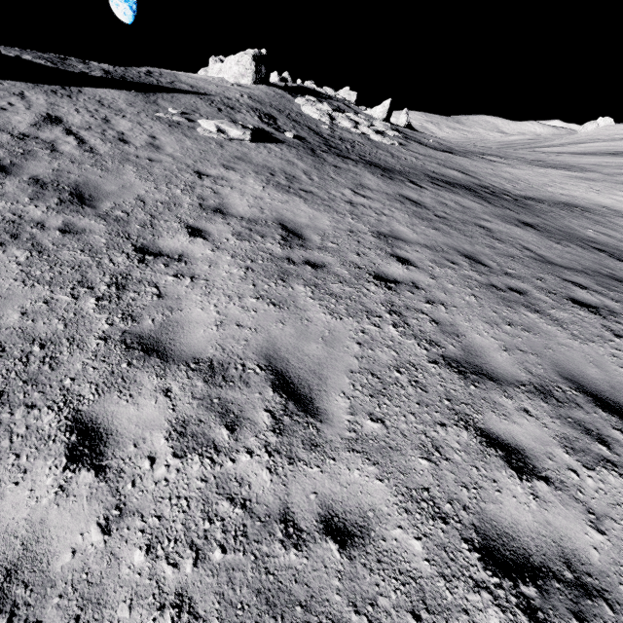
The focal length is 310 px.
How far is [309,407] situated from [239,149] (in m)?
10.4

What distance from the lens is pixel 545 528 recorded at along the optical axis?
8.97 feet

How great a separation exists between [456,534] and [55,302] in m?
5.07

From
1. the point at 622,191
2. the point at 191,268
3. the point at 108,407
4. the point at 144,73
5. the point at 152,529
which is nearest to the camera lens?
the point at 152,529

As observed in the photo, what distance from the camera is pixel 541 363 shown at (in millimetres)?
4488

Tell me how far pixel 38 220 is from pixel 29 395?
3693mm

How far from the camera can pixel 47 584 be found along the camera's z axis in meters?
2.06

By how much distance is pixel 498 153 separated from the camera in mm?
29469

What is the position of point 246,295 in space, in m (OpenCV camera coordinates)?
(-0.97, -0.24, 4.66)

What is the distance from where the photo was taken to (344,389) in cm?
358

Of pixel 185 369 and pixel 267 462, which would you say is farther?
pixel 185 369

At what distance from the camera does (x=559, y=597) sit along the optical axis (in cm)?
236

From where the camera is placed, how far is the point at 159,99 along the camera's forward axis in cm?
1345

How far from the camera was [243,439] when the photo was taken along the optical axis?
9.75 feet

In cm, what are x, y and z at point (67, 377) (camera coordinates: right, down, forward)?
(-254, 68, 324)

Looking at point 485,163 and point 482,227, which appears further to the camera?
point 485,163

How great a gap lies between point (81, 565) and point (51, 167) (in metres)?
7.82

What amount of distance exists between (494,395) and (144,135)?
11.4 m

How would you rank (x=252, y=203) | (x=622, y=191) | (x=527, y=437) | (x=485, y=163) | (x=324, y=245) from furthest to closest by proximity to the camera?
(x=485, y=163)
(x=622, y=191)
(x=252, y=203)
(x=324, y=245)
(x=527, y=437)

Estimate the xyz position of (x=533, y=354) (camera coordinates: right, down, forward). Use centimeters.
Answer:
(331, 64, 463)

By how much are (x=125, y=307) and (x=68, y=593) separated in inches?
117

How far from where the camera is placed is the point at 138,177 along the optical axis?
735cm

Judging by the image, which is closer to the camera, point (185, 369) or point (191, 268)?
point (185, 369)
